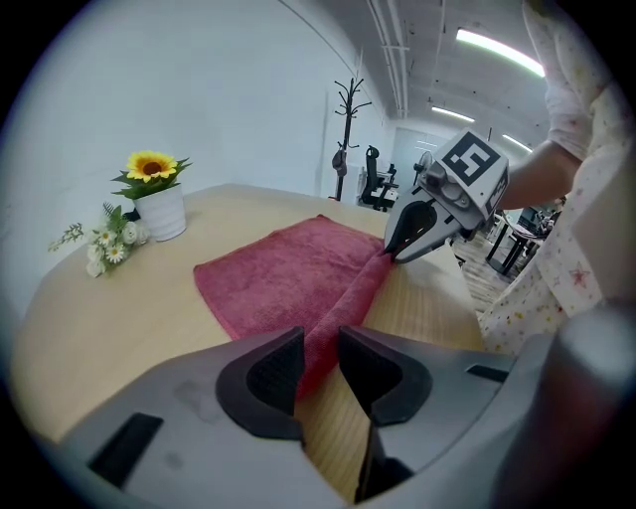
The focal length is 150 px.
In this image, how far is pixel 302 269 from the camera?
0.639ft

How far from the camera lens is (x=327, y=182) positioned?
1697mm

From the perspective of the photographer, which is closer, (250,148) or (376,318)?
(376,318)

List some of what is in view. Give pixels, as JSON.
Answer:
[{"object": "white pot", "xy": [163, 212]}, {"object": "sunflower", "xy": [150, 164]}]

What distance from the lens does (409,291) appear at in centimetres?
17.3

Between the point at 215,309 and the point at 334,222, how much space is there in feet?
0.908

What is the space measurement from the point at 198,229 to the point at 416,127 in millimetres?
5894

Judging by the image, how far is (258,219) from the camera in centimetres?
32.4

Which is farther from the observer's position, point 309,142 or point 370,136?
point 370,136

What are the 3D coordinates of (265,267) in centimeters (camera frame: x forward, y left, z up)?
(19.2, 7.2, -1.9)

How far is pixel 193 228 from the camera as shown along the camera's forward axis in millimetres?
275

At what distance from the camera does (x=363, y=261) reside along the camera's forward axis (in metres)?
0.218

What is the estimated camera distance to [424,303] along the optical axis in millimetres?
157

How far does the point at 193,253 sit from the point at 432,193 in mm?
372

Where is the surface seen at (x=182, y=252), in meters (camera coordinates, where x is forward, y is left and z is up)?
(0.204, 0.236, 0.003)

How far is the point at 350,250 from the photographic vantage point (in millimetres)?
243

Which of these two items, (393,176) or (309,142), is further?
(393,176)

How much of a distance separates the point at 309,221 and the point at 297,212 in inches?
2.64
